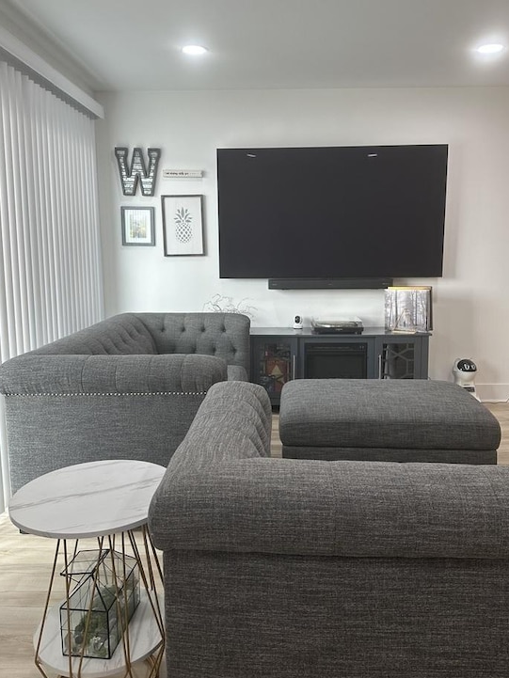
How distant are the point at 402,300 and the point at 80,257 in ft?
7.84

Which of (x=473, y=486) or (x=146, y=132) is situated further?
(x=146, y=132)

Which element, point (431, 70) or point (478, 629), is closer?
point (478, 629)

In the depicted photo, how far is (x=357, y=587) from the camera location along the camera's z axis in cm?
109

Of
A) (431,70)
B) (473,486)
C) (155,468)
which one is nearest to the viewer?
(473,486)

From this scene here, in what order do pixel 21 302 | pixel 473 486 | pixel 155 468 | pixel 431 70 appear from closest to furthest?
pixel 473 486 < pixel 155 468 < pixel 21 302 < pixel 431 70

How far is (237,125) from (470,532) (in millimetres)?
3700

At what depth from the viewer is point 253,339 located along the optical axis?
13.1ft

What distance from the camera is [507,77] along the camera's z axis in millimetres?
3750

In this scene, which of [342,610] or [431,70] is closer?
[342,610]

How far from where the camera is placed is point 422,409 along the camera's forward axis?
8.10 feet

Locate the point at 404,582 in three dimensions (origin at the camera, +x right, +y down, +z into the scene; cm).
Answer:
(30, 49, 108)

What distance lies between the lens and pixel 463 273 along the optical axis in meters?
4.22

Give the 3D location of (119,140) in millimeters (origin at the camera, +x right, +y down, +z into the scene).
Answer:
(-1054, -1547, 4129)

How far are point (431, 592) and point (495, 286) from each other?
366 centimetres

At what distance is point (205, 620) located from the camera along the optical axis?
112 cm

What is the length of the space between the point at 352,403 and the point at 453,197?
94.0 inches

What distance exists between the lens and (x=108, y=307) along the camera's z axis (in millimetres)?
4350

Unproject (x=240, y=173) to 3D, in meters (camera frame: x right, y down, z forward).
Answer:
(-0.11, -1.27, 4.05)

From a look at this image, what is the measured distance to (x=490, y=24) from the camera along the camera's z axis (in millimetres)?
2810

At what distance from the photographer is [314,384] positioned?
2951 millimetres

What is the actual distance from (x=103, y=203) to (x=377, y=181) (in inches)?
84.7

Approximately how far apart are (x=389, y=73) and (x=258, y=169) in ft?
3.73
